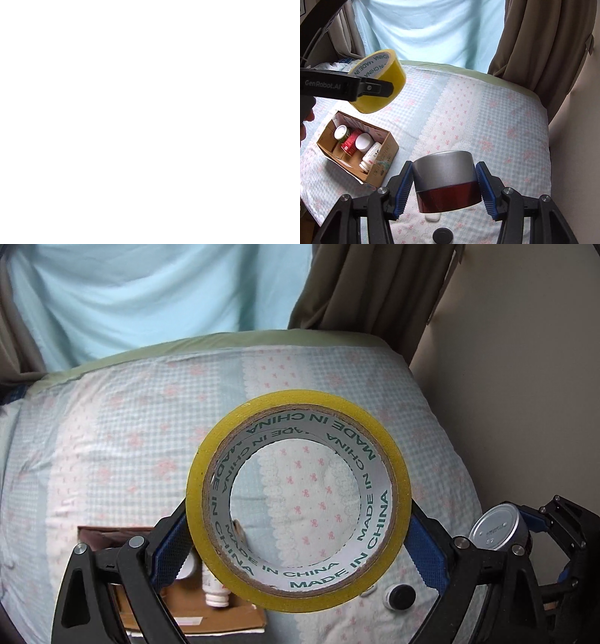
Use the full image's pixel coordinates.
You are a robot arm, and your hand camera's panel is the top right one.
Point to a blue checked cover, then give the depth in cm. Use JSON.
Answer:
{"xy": [488, 112], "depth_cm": 53.4}

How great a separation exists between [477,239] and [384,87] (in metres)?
0.41

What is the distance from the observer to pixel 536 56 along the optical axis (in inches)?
20.89

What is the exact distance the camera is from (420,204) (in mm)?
89

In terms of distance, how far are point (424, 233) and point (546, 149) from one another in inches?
20.91

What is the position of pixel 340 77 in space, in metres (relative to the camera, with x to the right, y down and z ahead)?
(-0.086, -0.037, 0.077)

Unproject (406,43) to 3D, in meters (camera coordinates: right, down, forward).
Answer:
(-0.334, -0.628, 0.895)

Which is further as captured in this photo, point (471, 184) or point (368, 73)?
point (368, 73)

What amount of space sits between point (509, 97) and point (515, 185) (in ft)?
1.30

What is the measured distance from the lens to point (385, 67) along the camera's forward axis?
13.8 centimetres

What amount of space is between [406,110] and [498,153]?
1.278ft

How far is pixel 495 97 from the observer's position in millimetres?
586

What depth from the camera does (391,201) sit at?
0.210 ft

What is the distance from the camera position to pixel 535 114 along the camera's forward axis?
1.775ft

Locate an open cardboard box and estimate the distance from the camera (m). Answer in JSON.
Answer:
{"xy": [382, 154], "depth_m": 0.339}

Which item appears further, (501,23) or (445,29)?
(445,29)

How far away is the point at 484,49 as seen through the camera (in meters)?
0.81

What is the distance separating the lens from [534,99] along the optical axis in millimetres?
600

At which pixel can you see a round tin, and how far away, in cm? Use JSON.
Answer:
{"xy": [446, 177], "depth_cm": 8.6}

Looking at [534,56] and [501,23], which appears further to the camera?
[501,23]

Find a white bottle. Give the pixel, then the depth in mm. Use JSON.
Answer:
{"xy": [369, 156], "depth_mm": 361}
